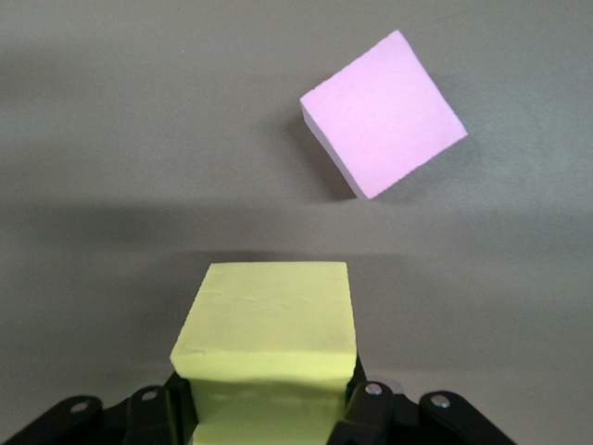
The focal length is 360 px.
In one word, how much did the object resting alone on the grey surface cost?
Unknown
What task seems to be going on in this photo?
A gripper seems to be moving a yellow block, perhaps to place it on or near a pinkish-purple one.
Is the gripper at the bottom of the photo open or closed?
It is closed around the object between its fingers.
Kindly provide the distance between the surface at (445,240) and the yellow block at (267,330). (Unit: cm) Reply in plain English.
I'd say 16.3 cm.
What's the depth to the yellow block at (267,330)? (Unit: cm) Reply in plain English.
About 12.6 cm.
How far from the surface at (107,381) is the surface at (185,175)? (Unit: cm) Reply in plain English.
Around 16.7 cm.
